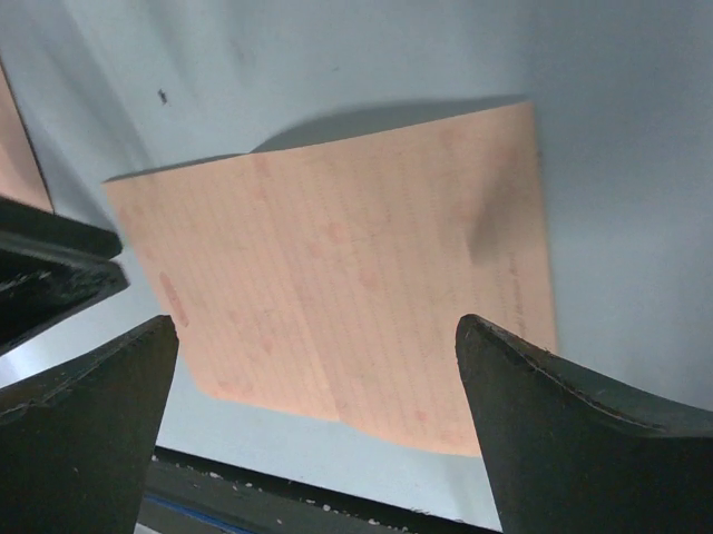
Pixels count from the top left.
Question: Need the closer of point x=32, y=81 and point x=485, y=194 to the camera.
Answer: Point x=485, y=194.

Question: Depth to point x=30, y=183, please.
Answer: 26.7 centimetres.

Question: Tell me how far into the scene point x=233, y=128 sits, measured from the camera.
Answer: 18.1 centimetres.

Question: Could you check which is nearer to the camera, point x=329, y=287 or point x=585, y=394?
Answer: Point x=585, y=394.

Question: Range to point x=86, y=346?
Answer: 34.4 centimetres.

